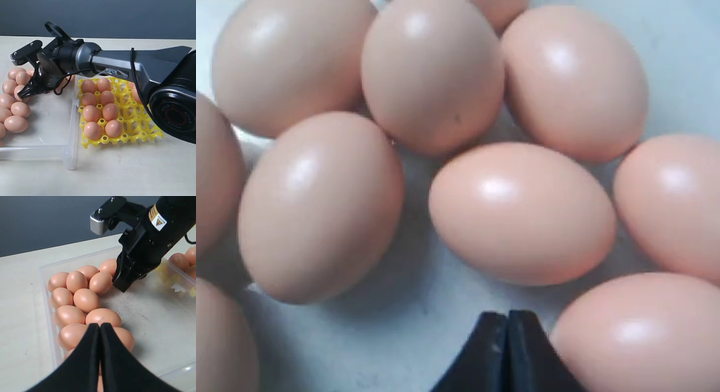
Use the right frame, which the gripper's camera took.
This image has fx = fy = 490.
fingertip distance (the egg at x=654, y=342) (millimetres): 38
